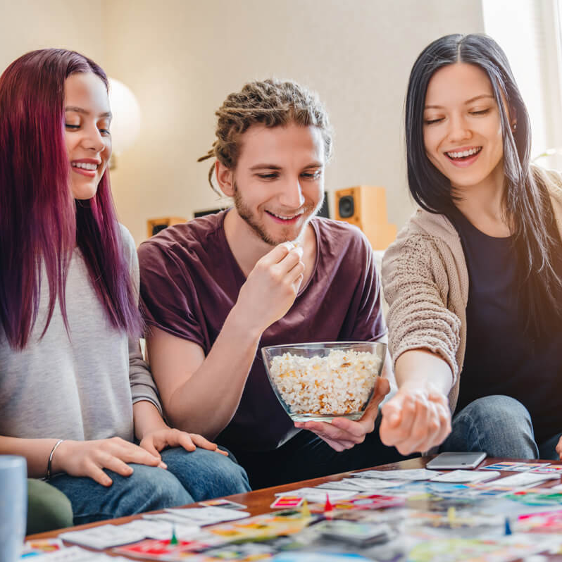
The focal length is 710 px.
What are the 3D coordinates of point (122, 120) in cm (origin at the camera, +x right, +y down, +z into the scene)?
(-86, -88, 385)

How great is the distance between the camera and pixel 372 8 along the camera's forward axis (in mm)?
3057

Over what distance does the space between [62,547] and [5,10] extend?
12.6ft

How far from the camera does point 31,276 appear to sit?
1188 mm

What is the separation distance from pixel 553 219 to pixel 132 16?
11.2 ft

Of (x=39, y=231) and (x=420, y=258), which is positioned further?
(x=420, y=258)

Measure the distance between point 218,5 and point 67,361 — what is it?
300cm

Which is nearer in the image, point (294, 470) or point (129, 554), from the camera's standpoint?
point (129, 554)

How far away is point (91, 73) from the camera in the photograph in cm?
131

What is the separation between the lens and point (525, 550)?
610 millimetres

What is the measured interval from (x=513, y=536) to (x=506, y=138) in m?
0.93

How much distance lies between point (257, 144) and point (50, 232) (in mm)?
473

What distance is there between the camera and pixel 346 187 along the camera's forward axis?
3.15 metres

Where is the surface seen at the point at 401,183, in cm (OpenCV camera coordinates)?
(50, -41, 294)

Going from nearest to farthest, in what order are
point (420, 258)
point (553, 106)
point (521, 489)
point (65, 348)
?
point (521, 489) < point (65, 348) < point (420, 258) < point (553, 106)

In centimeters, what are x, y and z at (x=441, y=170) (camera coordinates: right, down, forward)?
(33, -23, 146)

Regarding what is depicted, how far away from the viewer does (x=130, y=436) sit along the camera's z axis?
4.17 feet

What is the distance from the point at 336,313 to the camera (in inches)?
61.1

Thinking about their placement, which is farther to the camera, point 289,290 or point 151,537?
point 289,290

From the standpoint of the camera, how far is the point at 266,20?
3.49 meters

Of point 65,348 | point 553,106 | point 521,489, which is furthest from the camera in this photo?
point 553,106

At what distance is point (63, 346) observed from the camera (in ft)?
3.93

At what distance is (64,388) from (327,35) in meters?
2.50
